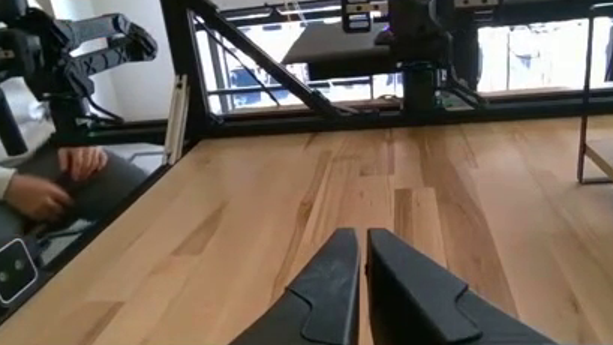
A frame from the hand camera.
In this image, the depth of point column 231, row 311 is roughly 383mm.
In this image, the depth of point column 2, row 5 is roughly 634mm.
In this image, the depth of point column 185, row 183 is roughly 640mm.
